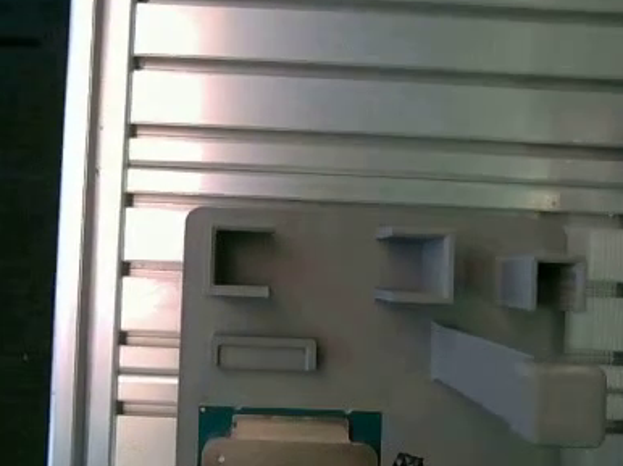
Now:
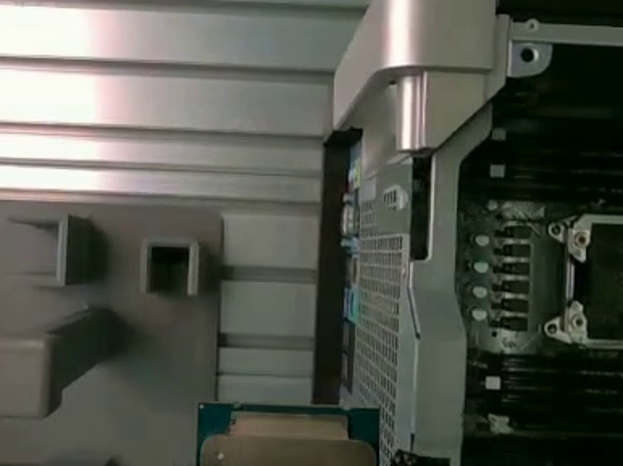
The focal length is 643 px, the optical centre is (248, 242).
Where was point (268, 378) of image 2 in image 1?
[611, 394]
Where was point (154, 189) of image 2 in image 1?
[495, 202]
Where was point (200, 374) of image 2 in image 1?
hidden
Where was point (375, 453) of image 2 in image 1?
on the gripper
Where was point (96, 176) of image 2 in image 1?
[435, 189]
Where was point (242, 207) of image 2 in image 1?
[583, 221]
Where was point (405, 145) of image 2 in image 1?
out of view
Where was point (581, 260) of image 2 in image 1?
out of view
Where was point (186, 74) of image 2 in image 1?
[525, 86]
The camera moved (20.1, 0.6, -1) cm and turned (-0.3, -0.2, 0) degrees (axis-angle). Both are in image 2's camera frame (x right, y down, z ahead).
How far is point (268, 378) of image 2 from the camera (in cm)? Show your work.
In image 1: (611, 394)
Lens distortion: small
Without the rotation = (611, 394) rotated by (0.3, 0.2, 0) degrees = (614, 391)
Shift in x = 614 − 268 = 346 px
Pixels from centre = 614 − 248 = 366 px
Depth = (focal length × move right − pixels from centre × move ahead) ÷ shift = (643 × 20.1 − 366 × (-1)) ÷ 346 = (12924.3 − (-366)) ÷ 346 = 13290.3 ÷ 346 = 38.4 cm
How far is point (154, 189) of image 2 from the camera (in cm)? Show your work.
In image 1: (495, 202)
Lens distortion: small
Without the rotation = (495, 202) rotated by (0.3, 0.2, 0) degrees = (498, 199)
Shift in x = 498 − 154 = 344 px
Pixels from centre = 498 − 248 = 250 px
Depth = (focal length × move right − pixels from centre × move ahead) ÷ shift = (643 × 20.1 − 250 × (-1)) ÷ 344 = (12924.3 − (-250)) ÷ 344 = 13174.3 ÷ 344 = 38.3 cm
